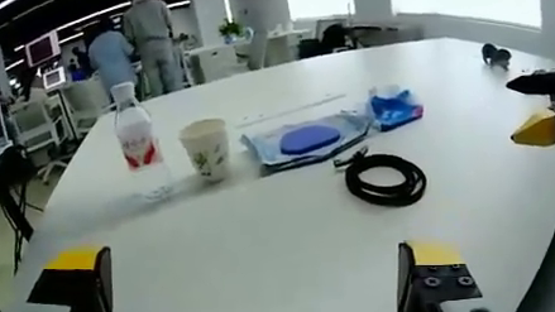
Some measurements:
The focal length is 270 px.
<question>I'm curious how wide the paper cup is. Answer in centimeters.</question>
<answer>Close to 5.9 centimetres.</answer>
<question>What is the distance between the camera and the paper cup, in centimeters?</question>
<answer>Around 36.5 centimetres.</answer>
<question>Along whichever side is longest, how long is the paper cup, in centimeters?</question>
<answer>Somewhere around 9.9 centimetres.</answer>
<question>Depth reading at the bottle, in centimeters?</question>
<answer>Maybe 33.5 centimetres.</answer>
